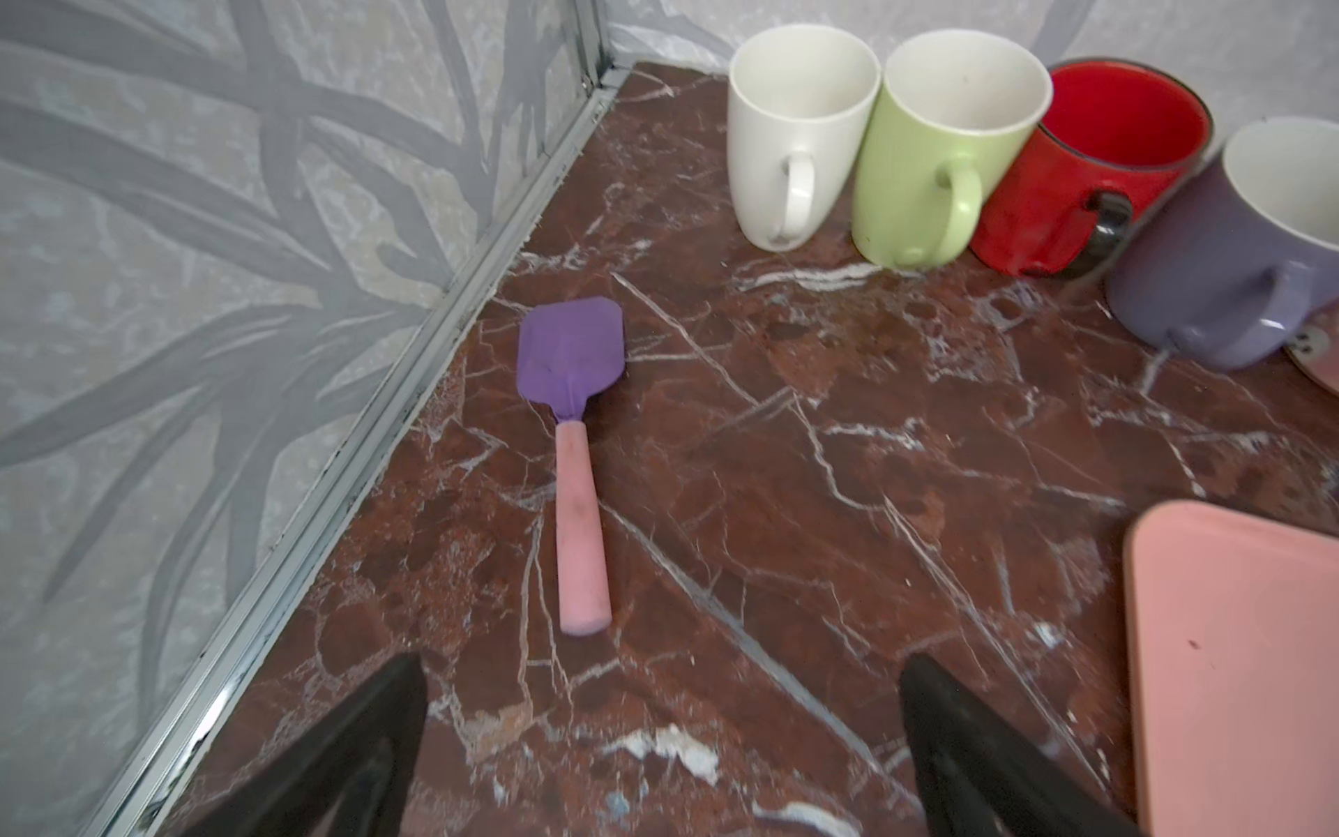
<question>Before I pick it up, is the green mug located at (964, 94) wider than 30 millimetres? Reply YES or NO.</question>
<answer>YES</answer>
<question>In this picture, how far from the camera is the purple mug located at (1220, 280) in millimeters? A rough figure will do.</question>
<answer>about 241 millimetres</answer>
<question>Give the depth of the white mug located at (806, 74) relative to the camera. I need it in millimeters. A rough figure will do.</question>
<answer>about 284 millimetres</answer>
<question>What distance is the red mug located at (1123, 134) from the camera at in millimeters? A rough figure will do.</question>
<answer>about 279 millimetres</answer>
